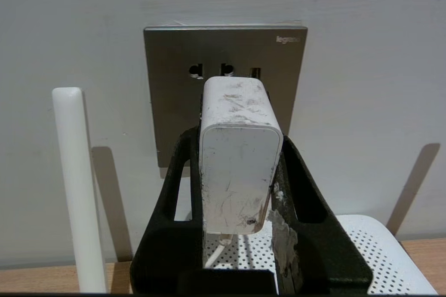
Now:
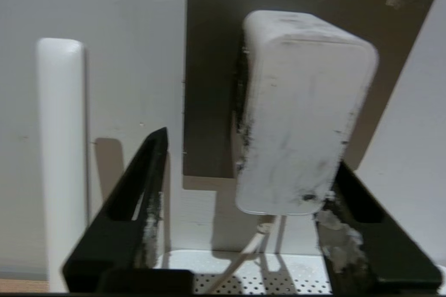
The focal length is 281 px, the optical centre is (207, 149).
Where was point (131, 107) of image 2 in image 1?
[115, 121]
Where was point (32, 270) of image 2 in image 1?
[48, 260]
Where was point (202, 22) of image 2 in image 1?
[158, 59]
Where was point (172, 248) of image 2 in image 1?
hidden
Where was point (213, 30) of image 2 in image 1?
[167, 64]
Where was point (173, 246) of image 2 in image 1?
hidden
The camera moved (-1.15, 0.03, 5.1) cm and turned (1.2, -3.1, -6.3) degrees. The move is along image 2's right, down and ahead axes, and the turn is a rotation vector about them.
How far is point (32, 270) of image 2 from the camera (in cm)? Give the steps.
Match in image 1: (48, 260)
Lens distortion: small
Corrected for the turn = (48, 260) rotated by (-1.2, 3.1, 6.3) degrees = (55, 246)
Disparity in y = 246 − 270 = -24 px
Pixels from centre = 246 − 149 = 97 px
Depth = (focal length × move down − pixels from centre × move ahead) / disparity = (281 × 0.03 − 97 × 5.1) / (-24) = (8.43 − 494.7) / (-24) = -486.27 / (-24) = 20.3 cm
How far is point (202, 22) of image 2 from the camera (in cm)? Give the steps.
Match in image 1: (158, 59)
Lens distortion: small
Corrected for the turn = (158, 59) rotated by (-1.2, 3.1, 6.3) degrees = (183, 62)
Disparity in y = 62 − 22 = 40 px
Pixels from centre = 62 − 149 = -87 px
Depth = (focal length × move down − pixels from centre × move ahead) / disparity = (281 × 0.03 − (-87) × 5.1) / 40 = (8.43 − (-443.7)) / 40 = 452.13 / 40 = 11.3 cm
